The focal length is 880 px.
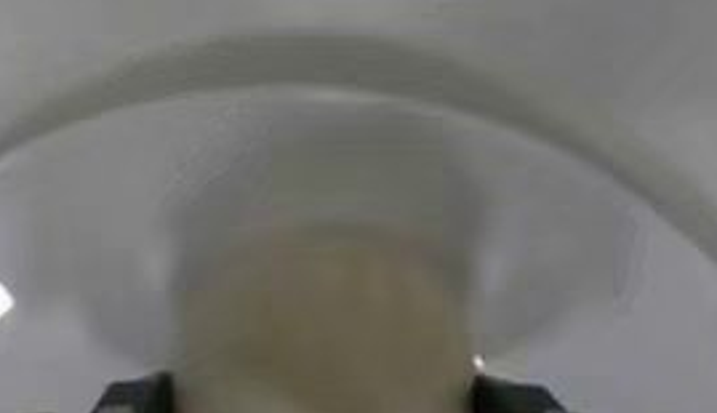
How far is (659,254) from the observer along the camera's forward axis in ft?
0.80

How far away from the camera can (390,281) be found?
0.24 meters

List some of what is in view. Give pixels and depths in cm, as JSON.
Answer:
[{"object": "cream-white round dough bun", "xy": [321, 342], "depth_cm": 23.1}]

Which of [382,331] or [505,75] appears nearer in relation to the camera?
[382,331]

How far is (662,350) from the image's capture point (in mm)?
249

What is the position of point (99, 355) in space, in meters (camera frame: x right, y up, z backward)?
(-0.070, -0.040, -0.230)

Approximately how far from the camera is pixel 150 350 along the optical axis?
0.23m

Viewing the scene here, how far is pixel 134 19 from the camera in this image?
24.6 centimetres

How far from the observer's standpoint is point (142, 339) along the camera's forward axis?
232 millimetres

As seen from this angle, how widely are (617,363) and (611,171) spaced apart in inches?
2.20

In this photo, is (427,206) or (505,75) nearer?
(427,206)

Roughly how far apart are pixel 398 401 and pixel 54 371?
0.300 feet

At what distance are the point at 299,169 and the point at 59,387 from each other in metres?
0.09

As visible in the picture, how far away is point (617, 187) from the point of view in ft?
0.79

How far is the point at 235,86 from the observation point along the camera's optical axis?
24.9 centimetres

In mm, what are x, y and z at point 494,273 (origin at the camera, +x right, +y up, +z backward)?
(37, -18, -245)

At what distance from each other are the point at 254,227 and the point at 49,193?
0.06 metres
